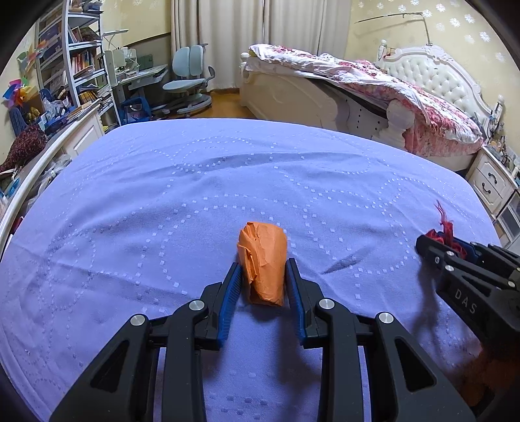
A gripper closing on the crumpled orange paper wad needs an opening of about 1.1 inches.
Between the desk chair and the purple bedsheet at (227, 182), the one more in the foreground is the purple bedsheet.
